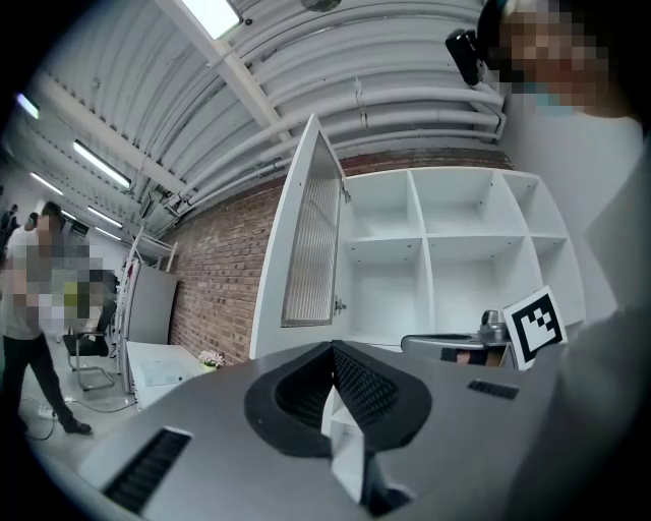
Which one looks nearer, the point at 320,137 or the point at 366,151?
the point at 320,137

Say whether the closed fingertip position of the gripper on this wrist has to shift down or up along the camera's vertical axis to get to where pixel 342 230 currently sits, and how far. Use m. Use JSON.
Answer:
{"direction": "up", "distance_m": 0.163}

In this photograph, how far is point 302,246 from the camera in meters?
0.299

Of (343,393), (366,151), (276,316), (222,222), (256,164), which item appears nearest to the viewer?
(343,393)

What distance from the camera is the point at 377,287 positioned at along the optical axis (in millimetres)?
652

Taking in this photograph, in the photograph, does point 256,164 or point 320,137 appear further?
point 256,164

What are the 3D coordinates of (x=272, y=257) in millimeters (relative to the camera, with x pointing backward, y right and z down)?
(-222, -83, -5)

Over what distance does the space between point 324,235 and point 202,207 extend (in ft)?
8.073

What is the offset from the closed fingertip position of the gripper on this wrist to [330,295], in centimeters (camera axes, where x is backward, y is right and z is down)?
(-29.7, -0.1, 4.0)

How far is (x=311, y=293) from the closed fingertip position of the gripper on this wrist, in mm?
215

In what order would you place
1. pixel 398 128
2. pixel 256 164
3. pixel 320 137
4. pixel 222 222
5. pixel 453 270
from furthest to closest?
1. pixel 222 222
2. pixel 256 164
3. pixel 398 128
4. pixel 453 270
5. pixel 320 137

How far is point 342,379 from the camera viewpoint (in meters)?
0.090

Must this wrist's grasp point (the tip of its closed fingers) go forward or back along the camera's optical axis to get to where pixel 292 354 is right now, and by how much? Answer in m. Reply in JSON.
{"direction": "back", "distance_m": 0.022}

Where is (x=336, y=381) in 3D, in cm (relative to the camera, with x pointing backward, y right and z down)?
(-9.6, 0.6, 8.8)

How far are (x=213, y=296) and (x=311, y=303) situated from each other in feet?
4.131

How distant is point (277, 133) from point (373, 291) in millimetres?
1234

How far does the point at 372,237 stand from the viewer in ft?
1.608

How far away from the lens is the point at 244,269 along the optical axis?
1.073 meters

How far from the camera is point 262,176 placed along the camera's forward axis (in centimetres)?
139.0

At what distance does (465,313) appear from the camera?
0.474 meters

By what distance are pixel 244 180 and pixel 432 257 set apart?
1672 mm

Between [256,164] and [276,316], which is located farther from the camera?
[256,164]

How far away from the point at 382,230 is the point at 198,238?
6.705ft

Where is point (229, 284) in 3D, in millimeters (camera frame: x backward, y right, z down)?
(-1086, -773, 185)

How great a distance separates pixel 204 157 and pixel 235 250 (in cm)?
139.1

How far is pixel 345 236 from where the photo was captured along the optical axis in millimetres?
571

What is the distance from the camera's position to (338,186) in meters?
0.520
